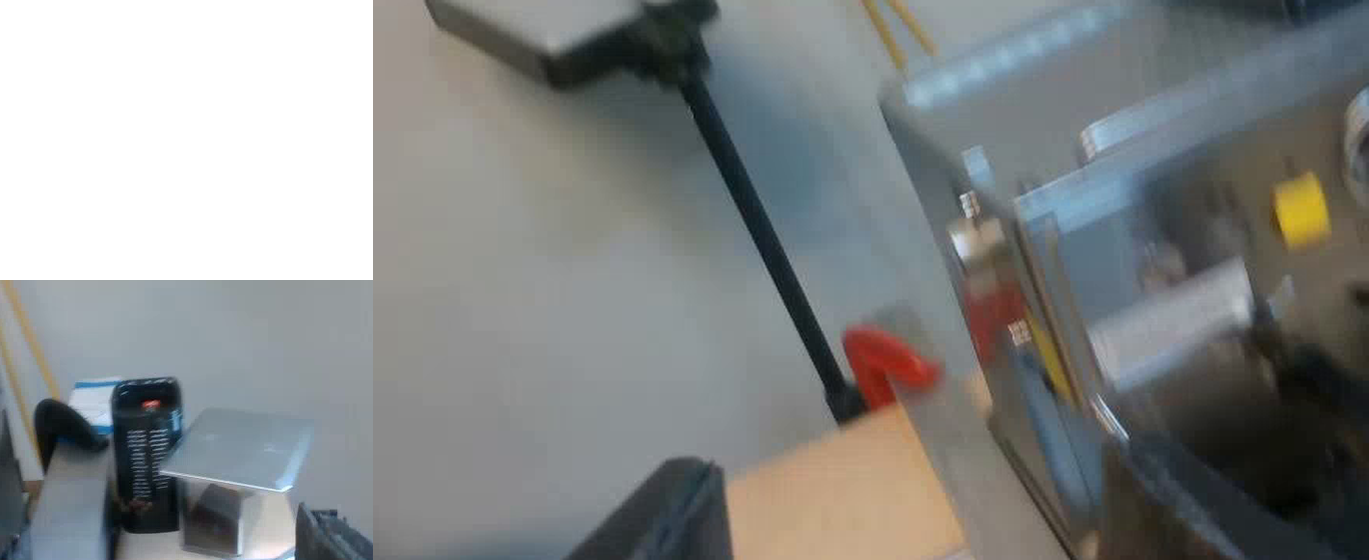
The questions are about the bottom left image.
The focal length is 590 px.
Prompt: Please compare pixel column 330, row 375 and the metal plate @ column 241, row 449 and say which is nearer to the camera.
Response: The closer one is the metal plate @ column 241, row 449.

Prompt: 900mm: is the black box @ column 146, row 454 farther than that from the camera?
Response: no

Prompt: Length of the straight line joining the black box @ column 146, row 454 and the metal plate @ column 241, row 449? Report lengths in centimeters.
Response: Around 11cm, point to point.

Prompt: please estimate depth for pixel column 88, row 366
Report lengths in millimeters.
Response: 1109mm from the camera.

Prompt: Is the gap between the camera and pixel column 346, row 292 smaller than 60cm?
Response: no

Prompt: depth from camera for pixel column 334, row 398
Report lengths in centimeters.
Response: About 114cm.

